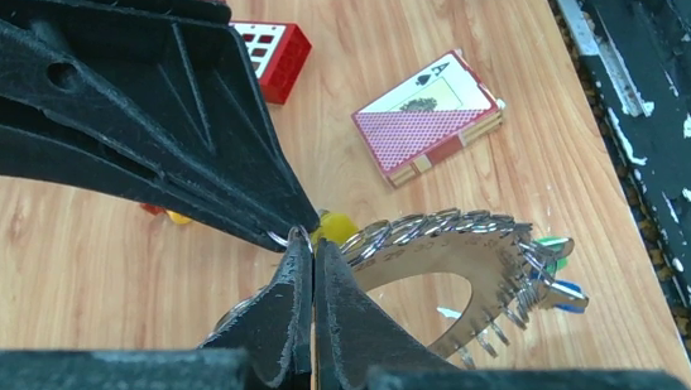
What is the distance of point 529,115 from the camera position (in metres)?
0.38

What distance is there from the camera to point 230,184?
6.12 inches

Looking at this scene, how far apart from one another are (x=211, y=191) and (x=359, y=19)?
1.201 feet

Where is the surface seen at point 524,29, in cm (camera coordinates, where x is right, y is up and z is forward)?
(13.3, 12.3, 41.0)

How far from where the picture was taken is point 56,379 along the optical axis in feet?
0.11

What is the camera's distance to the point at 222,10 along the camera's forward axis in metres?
0.18

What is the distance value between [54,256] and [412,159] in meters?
0.37

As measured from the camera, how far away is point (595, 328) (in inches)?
12.27

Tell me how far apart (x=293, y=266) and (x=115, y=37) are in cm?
9.4

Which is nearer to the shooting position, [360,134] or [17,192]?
[360,134]

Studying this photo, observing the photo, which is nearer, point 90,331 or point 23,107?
point 23,107

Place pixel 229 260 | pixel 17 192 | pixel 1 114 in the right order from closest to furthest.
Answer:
pixel 1 114 < pixel 229 260 < pixel 17 192

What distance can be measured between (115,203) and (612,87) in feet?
1.41

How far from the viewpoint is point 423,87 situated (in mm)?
400

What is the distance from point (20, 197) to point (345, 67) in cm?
39.1

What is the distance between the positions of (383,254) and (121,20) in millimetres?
104

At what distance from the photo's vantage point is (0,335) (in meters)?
0.50

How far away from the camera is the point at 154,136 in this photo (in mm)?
149

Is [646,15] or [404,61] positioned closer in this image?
[646,15]

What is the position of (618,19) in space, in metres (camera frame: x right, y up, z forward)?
(0.189, 0.122, 0.384)

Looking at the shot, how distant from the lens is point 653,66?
0.36 meters

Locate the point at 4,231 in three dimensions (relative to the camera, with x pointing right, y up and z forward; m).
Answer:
(-0.367, -0.039, 0.567)

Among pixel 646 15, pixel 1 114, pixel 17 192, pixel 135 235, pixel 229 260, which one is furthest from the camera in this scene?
pixel 17 192
